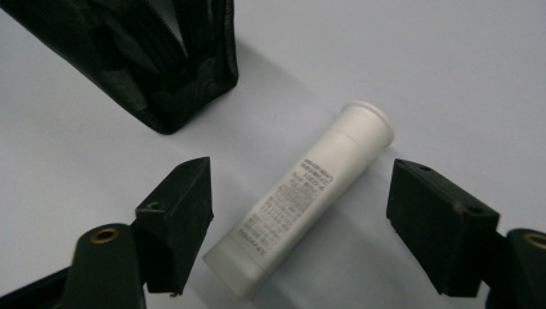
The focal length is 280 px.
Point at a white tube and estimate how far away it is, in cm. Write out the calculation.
Position in the image: (300, 205)
Endpoints: (221, 280), (381, 112)
Span in the image = √((381 - 221)² + (280 - 112)²) = 232 px
Actual span ≈ 8.8 cm
Distance from the camera = focal length × actual span / span in the image = 280 × 8.8 / 232 = 10.6 cm
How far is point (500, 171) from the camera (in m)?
0.127
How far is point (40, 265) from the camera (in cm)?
11.3
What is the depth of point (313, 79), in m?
0.160
